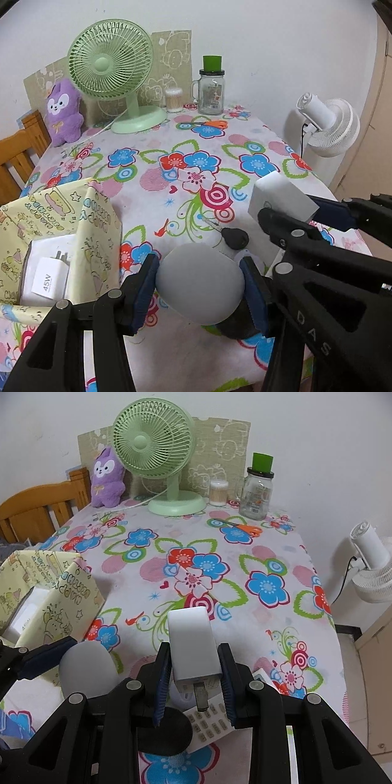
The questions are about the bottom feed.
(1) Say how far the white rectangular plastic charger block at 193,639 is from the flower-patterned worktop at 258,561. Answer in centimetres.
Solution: Estimated: 29.8 centimetres.
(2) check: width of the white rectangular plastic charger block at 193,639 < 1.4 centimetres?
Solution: No.
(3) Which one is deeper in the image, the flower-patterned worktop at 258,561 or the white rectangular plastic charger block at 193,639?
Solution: I think the flower-patterned worktop.
